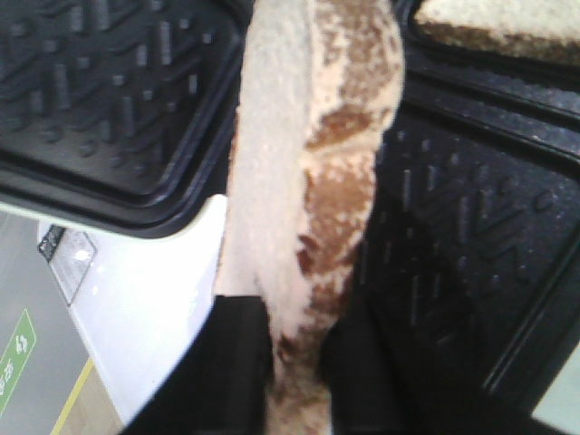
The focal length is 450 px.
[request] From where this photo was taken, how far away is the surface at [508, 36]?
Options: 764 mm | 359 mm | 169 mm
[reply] 169 mm
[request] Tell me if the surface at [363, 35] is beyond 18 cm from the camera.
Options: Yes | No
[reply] No
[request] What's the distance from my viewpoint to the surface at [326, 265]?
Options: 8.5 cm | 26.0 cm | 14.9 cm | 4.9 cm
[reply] 8.5 cm
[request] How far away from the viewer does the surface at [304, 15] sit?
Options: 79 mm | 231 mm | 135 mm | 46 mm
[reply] 79 mm
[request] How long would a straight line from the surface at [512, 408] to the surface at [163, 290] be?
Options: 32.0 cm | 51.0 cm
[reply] 32.0 cm
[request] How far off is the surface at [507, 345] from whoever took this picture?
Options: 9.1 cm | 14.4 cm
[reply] 14.4 cm
